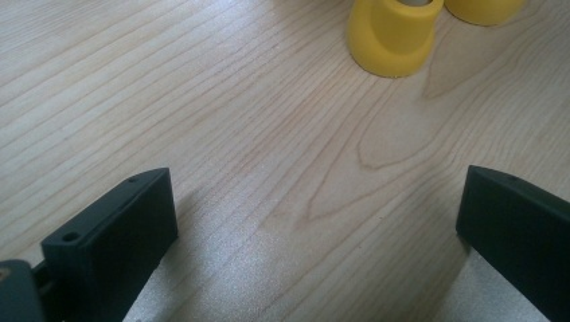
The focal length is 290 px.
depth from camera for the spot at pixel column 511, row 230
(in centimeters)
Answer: 6.7 cm.
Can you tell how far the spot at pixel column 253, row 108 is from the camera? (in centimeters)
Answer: 11.9 cm.
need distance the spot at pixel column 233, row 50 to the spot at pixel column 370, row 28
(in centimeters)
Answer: 6.0 cm.
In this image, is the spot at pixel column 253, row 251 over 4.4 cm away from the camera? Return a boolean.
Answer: True
